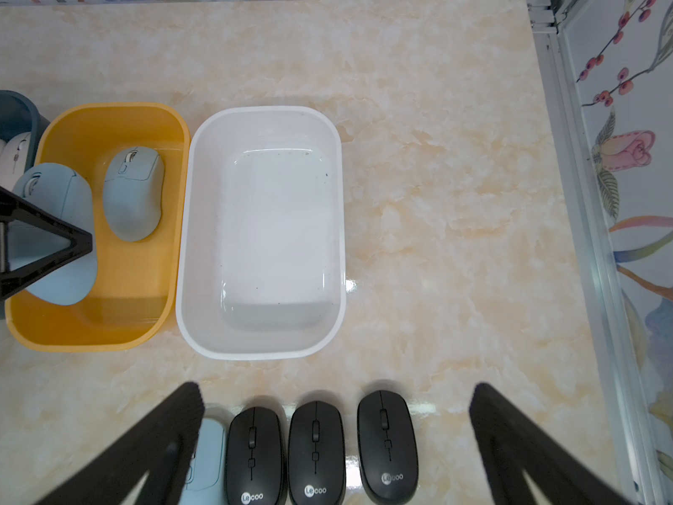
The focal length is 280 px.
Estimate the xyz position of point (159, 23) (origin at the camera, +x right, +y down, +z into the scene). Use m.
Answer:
(-0.262, -0.315, 0.405)

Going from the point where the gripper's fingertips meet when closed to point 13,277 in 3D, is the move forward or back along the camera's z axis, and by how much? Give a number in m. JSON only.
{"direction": "forward", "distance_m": 0.080}

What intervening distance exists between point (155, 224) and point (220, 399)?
8.16 inches

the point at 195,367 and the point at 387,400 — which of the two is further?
the point at 195,367

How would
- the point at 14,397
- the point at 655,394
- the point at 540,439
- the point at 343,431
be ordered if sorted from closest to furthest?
the point at 540,439
the point at 343,431
the point at 14,397
the point at 655,394

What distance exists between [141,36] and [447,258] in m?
0.518

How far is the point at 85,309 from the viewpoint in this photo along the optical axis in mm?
330

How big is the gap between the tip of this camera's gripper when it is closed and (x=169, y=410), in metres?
0.051

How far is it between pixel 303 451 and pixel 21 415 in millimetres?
314

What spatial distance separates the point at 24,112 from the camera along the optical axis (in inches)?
13.05

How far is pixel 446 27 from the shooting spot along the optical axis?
1.321ft

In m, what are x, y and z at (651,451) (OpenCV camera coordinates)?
(0.372, 0.219, 0.341)

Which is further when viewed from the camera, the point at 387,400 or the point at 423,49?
the point at 423,49

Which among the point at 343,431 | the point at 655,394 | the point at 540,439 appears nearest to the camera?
the point at 540,439

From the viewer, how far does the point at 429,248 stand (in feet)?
1.136

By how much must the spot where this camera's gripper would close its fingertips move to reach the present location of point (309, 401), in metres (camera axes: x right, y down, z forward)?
(-0.031, 0.105, 0.220)

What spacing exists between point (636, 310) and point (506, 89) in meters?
0.319

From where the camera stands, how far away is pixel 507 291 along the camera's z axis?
0.337 metres

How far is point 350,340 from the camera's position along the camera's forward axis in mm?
328

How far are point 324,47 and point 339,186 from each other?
236 mm

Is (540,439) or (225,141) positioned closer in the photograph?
(540,439)

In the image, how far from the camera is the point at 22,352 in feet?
1.068

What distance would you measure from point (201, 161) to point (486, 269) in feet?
1.154

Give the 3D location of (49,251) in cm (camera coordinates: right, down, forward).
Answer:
(-21.9, 0.0, 21.4)

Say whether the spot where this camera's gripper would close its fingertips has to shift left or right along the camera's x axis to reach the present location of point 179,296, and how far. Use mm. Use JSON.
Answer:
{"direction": "left", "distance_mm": 150}

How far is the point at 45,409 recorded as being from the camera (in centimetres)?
31.5

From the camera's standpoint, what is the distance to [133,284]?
0.337 meters
